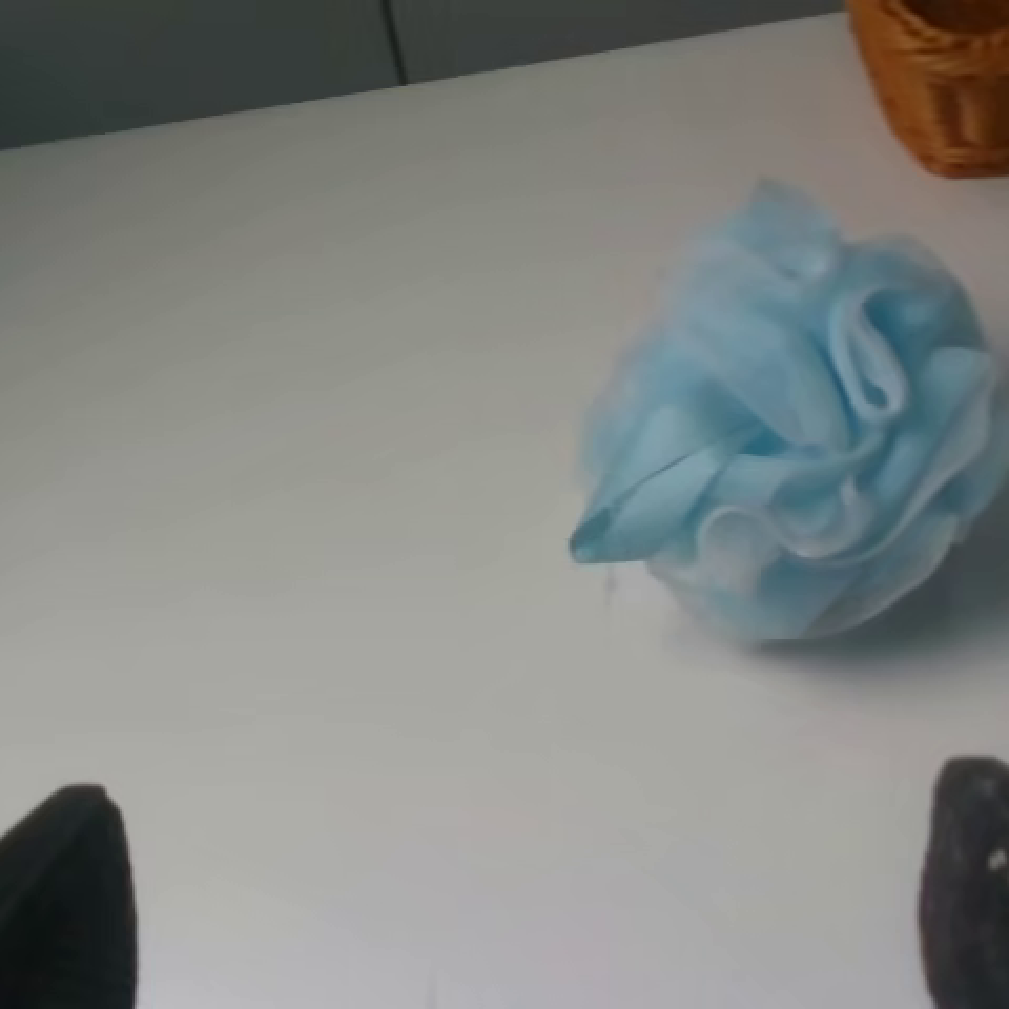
Could you tell me the width of the blue bath pouf? Answer in centimeters.
Answer:
11.3 cm.
depth from camera for the blue bath pouf
Answer in centimeters.
Answer:
36.4 cm.
